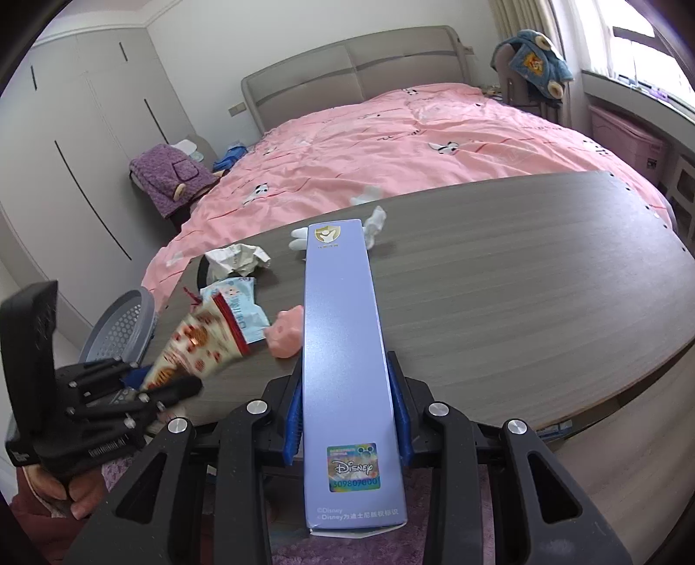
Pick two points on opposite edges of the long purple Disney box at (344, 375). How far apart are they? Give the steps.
Physical span ≈ 3.0 cm
Edges: (302, 380), (388, 371)
Span in the image = √((388 − 302)² + (380 − 371)²) = 86 px
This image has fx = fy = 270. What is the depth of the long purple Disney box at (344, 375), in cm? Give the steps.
Distance = focal length × physical span / span in the image = 270 × 3.0 / 86 = 9.4 cm
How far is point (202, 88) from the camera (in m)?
1.68
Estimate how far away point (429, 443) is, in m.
0.07
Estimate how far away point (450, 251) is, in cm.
24.8
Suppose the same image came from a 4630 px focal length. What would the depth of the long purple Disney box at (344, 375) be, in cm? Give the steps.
Distance = focal length × physical span / span in the image = 4630 × 3.0 / 86 = 161.5 cm
